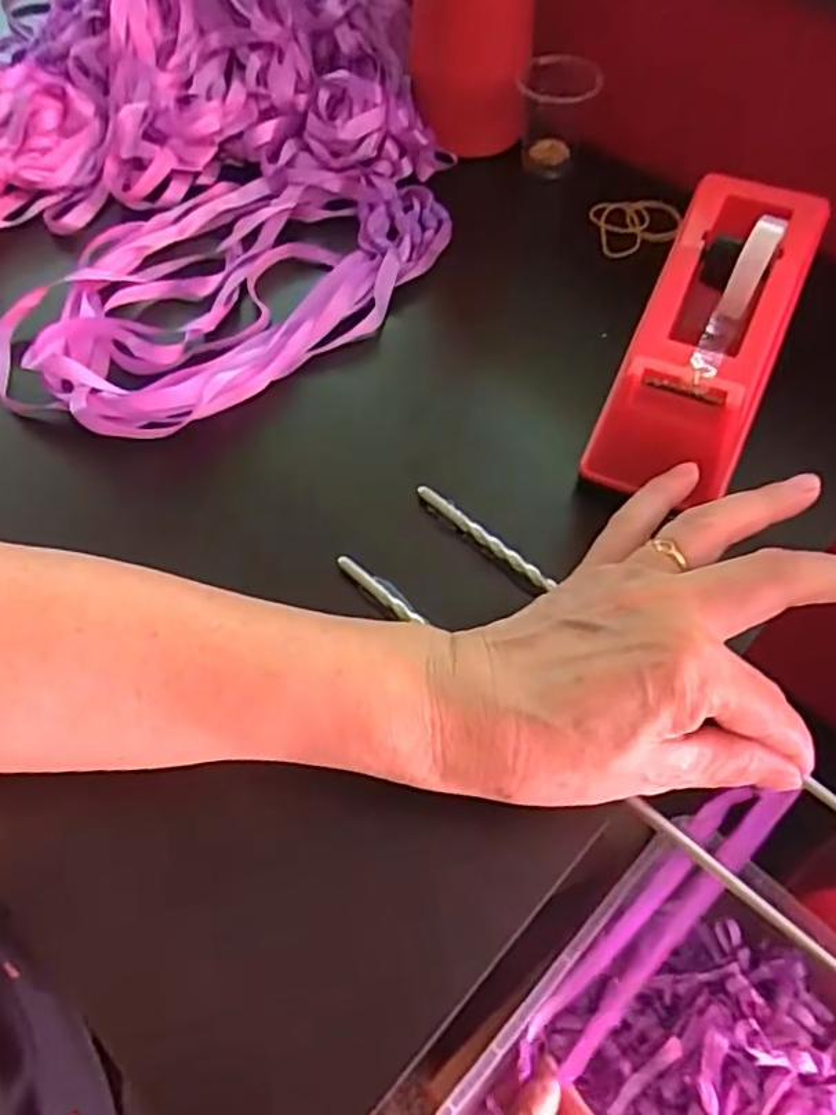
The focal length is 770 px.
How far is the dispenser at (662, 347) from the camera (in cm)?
34.7
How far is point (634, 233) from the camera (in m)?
0.444
